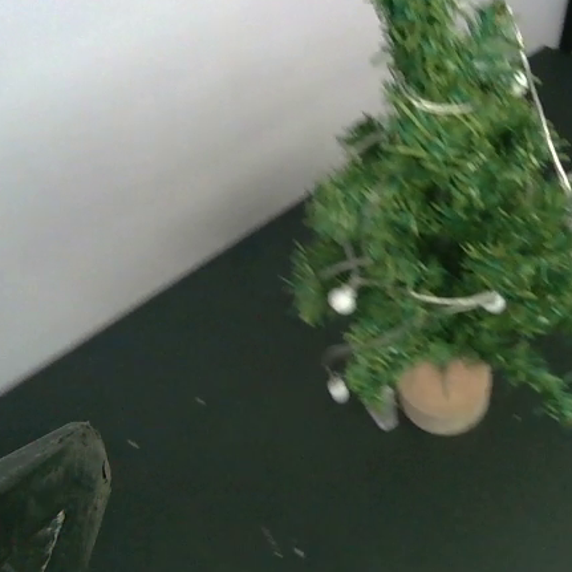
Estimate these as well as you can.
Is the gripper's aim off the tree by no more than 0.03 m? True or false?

False

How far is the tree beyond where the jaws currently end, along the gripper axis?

About 0.245 m.

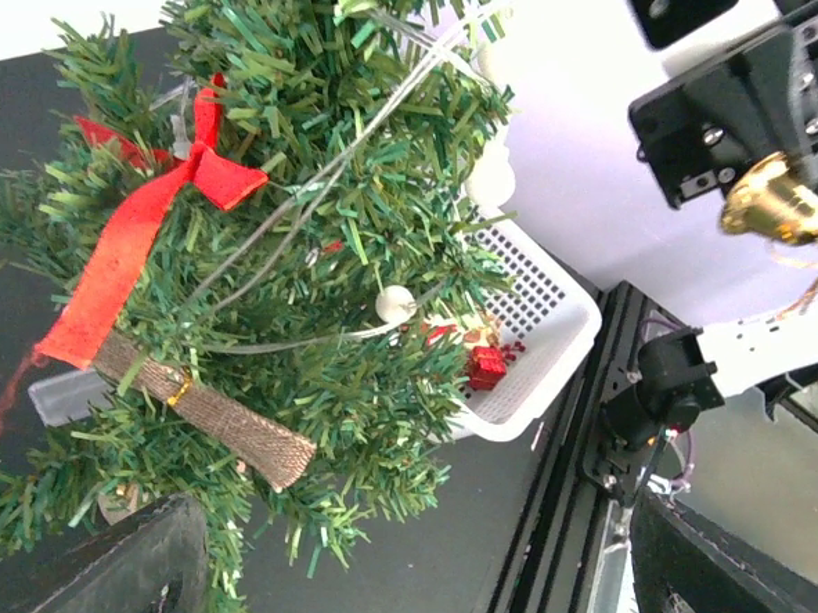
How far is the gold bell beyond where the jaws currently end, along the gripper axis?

About 0.132 m.

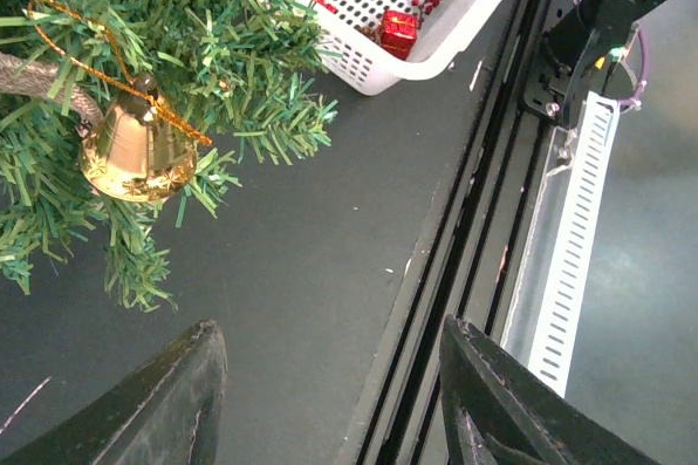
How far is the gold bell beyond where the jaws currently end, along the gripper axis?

About 0.057 m.

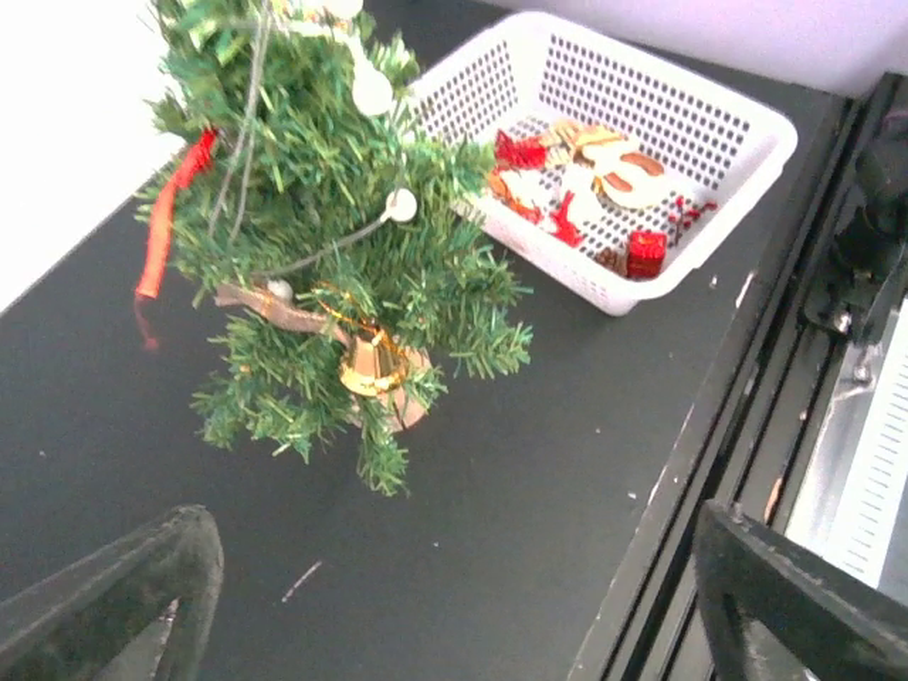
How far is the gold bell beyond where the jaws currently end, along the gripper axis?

About 0.169 m.

